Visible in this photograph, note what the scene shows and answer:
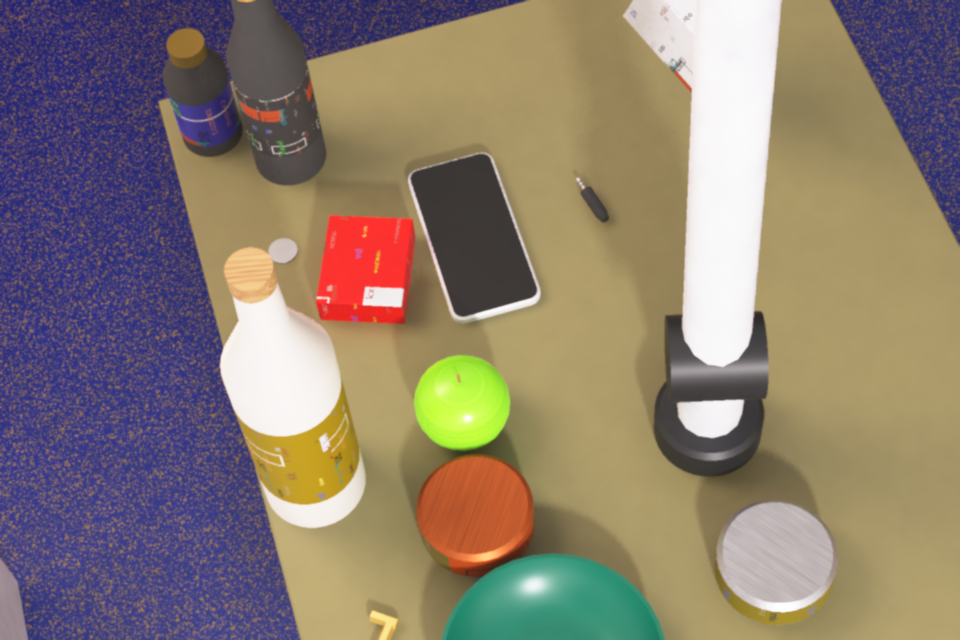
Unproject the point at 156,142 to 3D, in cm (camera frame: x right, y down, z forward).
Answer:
(-45.7, -25.1, 257.9)

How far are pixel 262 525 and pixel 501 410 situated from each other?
0.991 meters

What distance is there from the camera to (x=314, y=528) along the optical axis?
4.433 ft

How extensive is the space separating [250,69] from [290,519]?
1.118 feet

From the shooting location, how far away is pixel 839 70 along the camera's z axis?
5.043ft

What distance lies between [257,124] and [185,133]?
0.317ft

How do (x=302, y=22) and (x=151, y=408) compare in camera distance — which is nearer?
(x=151, y=408)

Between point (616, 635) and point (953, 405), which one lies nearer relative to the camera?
point (616, 635)

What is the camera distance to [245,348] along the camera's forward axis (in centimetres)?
116.8

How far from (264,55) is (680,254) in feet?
1.189

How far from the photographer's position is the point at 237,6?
1342mm

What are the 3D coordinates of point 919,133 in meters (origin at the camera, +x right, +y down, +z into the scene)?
(0.605, -0.257, 2.512)

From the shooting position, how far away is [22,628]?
219.6 centimetres

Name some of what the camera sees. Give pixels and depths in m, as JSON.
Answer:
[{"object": "coin", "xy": [283, 251], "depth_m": 1.474}, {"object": "bottle", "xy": [289, 400], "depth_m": 1.188}]

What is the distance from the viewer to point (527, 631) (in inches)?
51.06

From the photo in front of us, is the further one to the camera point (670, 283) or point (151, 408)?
point (151, 408)

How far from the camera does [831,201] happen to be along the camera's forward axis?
147.1cm

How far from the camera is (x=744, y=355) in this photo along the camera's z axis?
124.5cm
